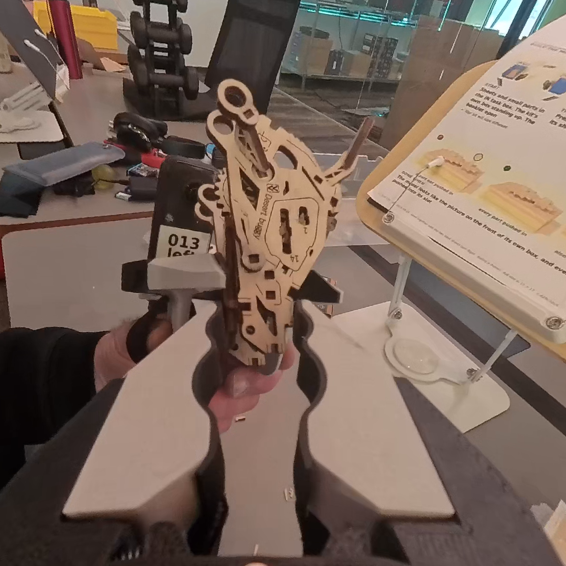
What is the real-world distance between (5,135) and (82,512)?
1063 millimetres

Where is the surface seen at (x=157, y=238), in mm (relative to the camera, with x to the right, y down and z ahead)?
(-95, -30, 270)

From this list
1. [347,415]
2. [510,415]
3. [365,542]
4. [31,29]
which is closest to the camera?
[365,542]

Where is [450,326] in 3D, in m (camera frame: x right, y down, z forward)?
(0.267, 0.075, 0.592)

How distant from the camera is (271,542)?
285mm

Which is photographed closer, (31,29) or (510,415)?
(510,415)

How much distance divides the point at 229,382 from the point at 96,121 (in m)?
1.077

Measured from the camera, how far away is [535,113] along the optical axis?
0.426 metres

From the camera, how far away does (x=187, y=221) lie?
275 mm

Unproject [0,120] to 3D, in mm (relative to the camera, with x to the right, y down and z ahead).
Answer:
(-663, -370, 866)

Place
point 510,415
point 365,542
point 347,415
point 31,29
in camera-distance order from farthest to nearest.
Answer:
point 31,29 > point 510,415 > point 347,415 > point 365,542

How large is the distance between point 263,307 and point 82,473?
0.293 ft

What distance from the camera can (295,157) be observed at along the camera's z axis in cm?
14.7

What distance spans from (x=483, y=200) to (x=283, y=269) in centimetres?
34.8

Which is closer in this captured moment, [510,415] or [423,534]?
[423,534]

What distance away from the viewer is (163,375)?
0.088 meters

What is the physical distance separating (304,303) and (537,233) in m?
0.344

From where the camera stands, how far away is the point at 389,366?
484 mm

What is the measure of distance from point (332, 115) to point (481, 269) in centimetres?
449.1

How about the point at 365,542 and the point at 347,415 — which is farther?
the point at 347,415

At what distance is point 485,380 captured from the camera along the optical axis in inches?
19.61

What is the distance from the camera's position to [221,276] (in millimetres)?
136

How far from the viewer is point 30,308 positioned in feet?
1.489
